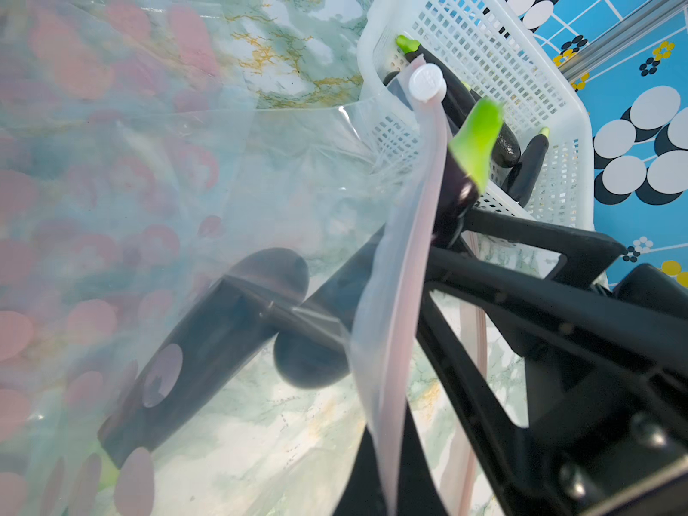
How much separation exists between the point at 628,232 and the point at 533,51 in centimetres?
46.3

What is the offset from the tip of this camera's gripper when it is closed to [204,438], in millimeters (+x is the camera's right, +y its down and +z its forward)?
(-115, 79, 142)

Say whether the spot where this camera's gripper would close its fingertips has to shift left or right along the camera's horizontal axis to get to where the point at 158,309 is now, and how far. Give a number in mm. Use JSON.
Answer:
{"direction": "left", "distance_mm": 149}

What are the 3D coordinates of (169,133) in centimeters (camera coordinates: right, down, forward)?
(-14.3, -9.9, 26.0)

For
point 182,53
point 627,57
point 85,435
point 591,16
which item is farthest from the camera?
point 627,57

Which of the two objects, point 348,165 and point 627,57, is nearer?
point 348,165

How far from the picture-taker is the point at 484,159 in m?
0.09

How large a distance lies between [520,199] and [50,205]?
480 millimetres

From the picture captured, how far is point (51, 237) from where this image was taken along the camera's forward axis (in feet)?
0.73

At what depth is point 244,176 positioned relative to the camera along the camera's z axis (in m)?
0.28

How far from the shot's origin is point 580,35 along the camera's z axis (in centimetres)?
53.5

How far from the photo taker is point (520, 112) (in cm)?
43.2

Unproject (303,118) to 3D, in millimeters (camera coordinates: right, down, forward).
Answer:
(-41, -141, 312)

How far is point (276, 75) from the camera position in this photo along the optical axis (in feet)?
1.01

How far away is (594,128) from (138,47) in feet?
2.77

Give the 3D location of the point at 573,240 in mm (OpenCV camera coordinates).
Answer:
(95, -7, 107)

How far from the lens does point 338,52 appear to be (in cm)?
34.4

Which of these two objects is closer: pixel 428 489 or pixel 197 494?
pixel 428 489

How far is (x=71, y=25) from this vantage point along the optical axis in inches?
9.67

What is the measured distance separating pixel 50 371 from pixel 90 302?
4.2 cm

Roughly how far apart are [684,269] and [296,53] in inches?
30.37

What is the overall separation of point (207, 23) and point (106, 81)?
10.4 centimetres

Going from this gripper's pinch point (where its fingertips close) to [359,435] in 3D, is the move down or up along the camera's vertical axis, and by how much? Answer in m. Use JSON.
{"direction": "down", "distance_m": 0.111}

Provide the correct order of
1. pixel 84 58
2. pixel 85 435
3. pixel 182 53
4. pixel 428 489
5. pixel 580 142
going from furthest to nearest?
pixel 580 142, pixel 182 53, pixel 84 58, pixel 85 435, pixel 428 489

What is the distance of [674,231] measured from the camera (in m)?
0.48

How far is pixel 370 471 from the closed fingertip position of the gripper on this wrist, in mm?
32

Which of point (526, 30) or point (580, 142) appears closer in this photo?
point (526, 30)
